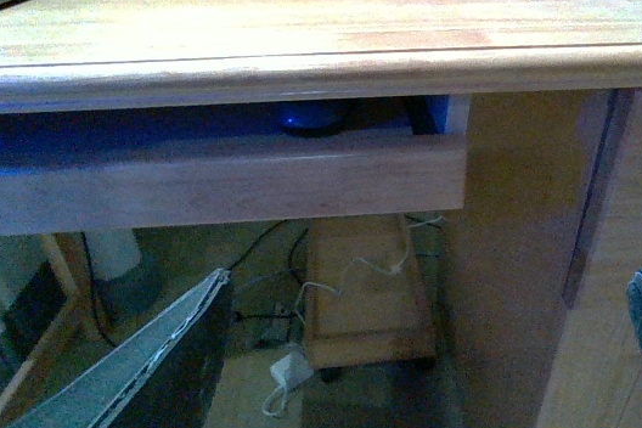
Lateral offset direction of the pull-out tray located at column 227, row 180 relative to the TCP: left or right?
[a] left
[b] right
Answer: a
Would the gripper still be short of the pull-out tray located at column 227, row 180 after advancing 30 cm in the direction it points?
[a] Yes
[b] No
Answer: b
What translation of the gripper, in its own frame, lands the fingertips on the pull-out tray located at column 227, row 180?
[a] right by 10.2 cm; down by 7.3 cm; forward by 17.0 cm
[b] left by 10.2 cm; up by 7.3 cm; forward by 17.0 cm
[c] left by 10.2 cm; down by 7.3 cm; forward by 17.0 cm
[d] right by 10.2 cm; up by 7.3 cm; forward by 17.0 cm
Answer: c
